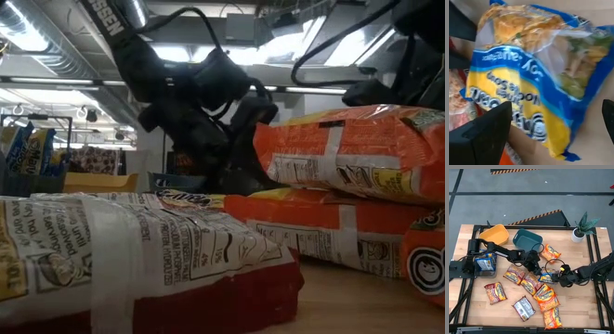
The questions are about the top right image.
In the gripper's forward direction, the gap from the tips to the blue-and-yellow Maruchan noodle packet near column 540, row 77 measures 6 millimeters.
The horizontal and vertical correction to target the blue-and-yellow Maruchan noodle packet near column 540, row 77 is 13 millimeters to the left and 21 millimeters up.
